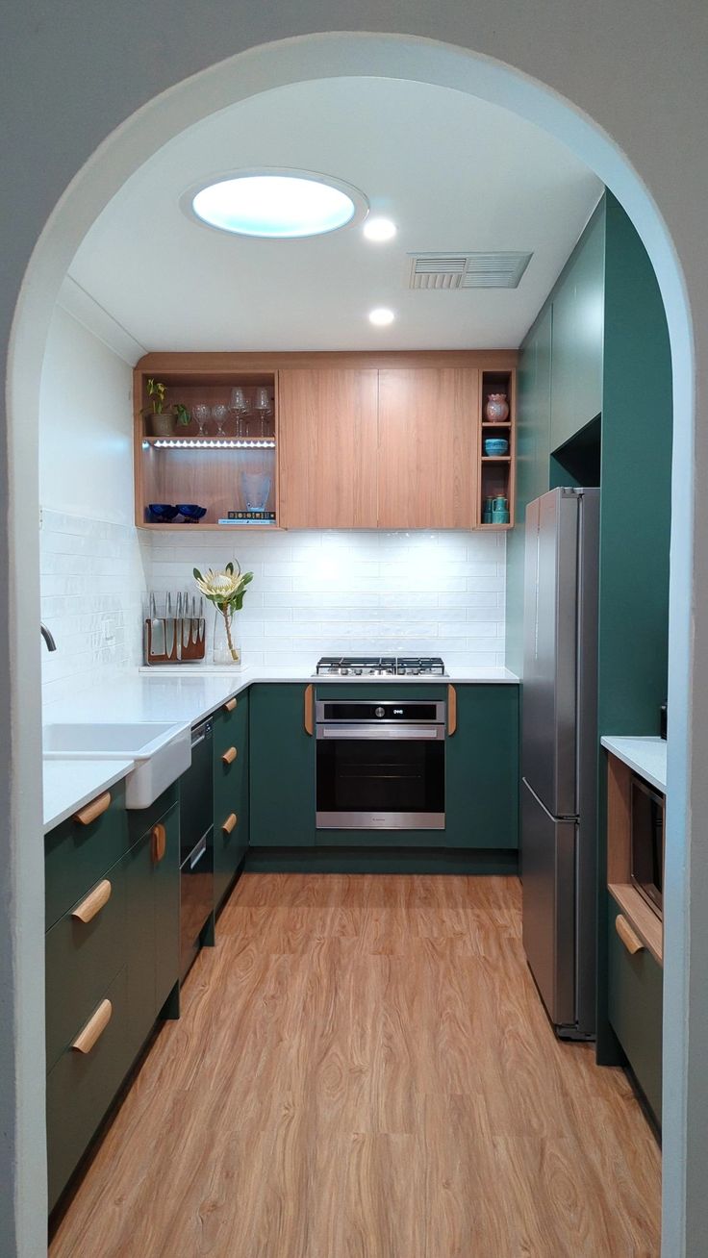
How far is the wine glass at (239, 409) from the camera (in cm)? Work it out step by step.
Opposite edges: (239, 386), (239, 437)
Actual size across the view ≈ 26.1 cm
Apparent size = 437 - 386 = 51 px
Focal length ≈ 850 px
Depth = focal length * actual size / apparent size = 850 * 26.1 / 51 = 435.0 cm
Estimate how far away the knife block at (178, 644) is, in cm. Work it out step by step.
Opposite edges: (143, 641), (205, 641)
Actual size across the view ≈ 32.2 cm
Apparent size = 205 - 143 = 62 px
Depth = focal length * actual size / apparent size = 850 * 32.2 / 62 = 441.5 cm
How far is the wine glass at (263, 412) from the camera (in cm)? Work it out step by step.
Opposite edges: (263, 386), (263, 437)
Actual size across the view ≈ 25.7 cm
Apparent size = 437 - 386 = 51 px
Depth = focal length * actual size / apparent size = 850 * 25.7 / 51 = 428.3 cm
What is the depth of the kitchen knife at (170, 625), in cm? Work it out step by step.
Opposite edges: (170, 591), (170, 659)
Actual size across the view ≈ 35.3 cm
Apparent size = 659 - 591 = 68 px
Depth = focal length * actual size / apparent size = 850 * 35.3 / 68 = 441.2 cm
